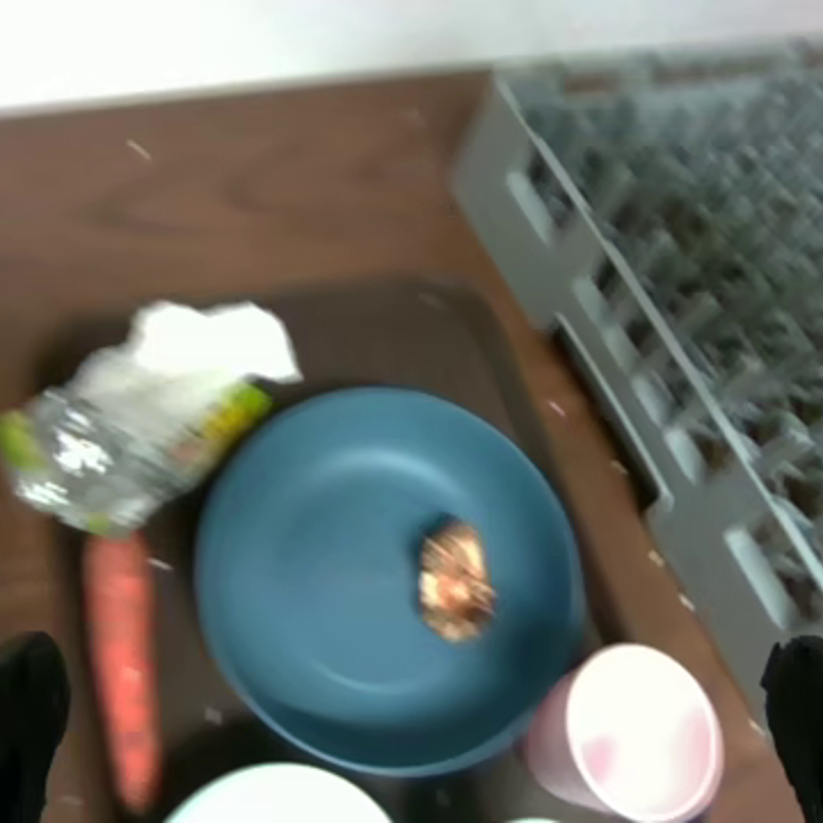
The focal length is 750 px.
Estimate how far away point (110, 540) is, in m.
0.374
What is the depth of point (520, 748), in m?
0.406
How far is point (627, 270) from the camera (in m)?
0.464
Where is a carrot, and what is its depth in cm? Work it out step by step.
Position in the image: (117, 664)
Edge pixels: (92, 676), (156, 671)
Span in the image = √((156 - 92)² + (676 - 671)²) = 64 px
Real span ≈ 2.9 cm
Distance from the camera = focal length × real span / span in the image = 750 × 2.9 / 64 = 34.0 cm
